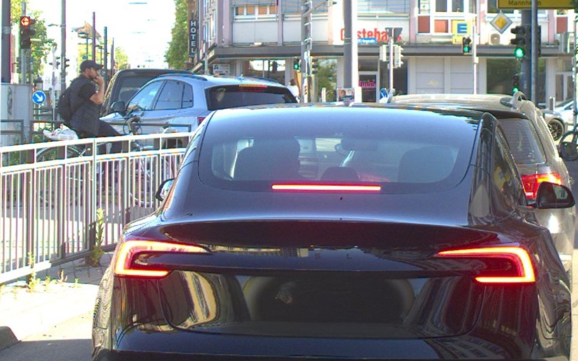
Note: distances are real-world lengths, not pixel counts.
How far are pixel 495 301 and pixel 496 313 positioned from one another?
0.06 m

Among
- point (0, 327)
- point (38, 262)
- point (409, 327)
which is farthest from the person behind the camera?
point (38, 262)

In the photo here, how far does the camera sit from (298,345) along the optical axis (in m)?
6.88

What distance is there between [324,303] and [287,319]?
5.5 inches

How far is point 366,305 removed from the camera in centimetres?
691

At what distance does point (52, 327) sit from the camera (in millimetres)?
11666

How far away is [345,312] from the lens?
6.86 meters

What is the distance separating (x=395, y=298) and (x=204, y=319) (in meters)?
0.70

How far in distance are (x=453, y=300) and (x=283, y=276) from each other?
61 centimetres

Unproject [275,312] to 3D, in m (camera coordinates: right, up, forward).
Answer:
(-0.05, -0.46, 6.90)

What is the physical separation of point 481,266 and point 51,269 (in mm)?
6644

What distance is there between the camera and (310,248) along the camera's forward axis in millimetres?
6833

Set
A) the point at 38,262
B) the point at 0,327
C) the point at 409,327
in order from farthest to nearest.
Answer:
the point at 38,262
the point at 0,327
the point at 409,327

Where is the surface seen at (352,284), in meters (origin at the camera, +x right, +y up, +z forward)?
(0.22, -0.36, 6.86)

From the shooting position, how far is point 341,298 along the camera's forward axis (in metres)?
6.88

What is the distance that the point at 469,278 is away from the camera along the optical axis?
6.80m

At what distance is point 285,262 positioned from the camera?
6.91 meters

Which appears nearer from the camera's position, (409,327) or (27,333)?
(409,327)

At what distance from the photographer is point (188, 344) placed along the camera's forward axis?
695cm

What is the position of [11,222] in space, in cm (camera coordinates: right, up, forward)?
(-177, -26, 1241)

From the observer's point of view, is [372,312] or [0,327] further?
[0,327]

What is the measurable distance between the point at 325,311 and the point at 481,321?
55 cm
